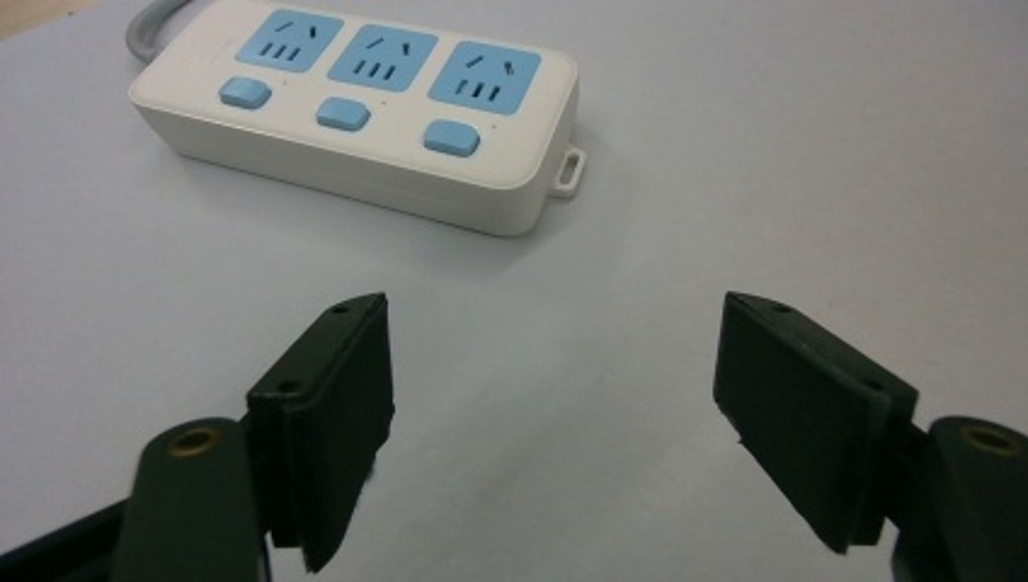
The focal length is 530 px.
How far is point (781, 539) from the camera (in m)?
0.141
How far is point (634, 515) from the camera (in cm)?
14.6
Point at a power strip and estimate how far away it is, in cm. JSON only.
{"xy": [408, 117], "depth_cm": 18.5}
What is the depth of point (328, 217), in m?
0.203
